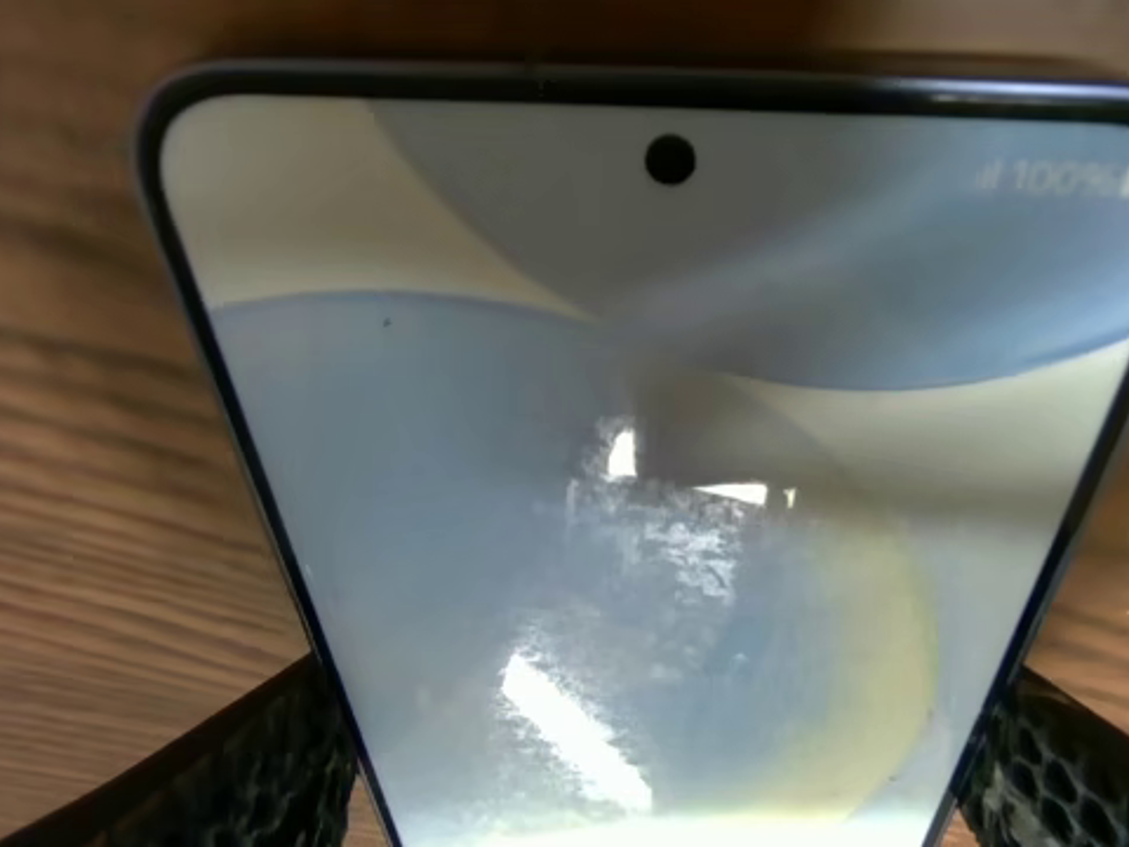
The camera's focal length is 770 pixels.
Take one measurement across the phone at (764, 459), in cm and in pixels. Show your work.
Physical size: about 7.9 cm
Endpoints: (240, 453), (1108, 463)
Size in pixels = sqrt((1108 - 240)^2 + (463 - 453)^2) = 868 px
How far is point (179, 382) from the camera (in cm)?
7.5
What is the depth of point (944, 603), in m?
0.077
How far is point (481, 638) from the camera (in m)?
0.080
